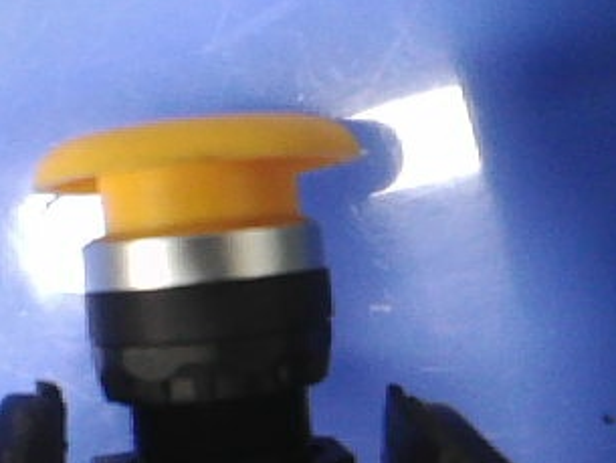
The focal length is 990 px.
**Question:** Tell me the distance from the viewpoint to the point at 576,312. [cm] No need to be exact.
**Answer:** 15 centimetres

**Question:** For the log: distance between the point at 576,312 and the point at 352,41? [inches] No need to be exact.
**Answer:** 2 inches

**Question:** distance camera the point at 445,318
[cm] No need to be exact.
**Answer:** 16 centimetres

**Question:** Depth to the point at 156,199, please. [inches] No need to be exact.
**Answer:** 5 inches

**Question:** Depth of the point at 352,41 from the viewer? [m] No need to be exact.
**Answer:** 0.15 metres

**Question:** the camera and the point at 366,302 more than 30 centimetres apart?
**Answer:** no

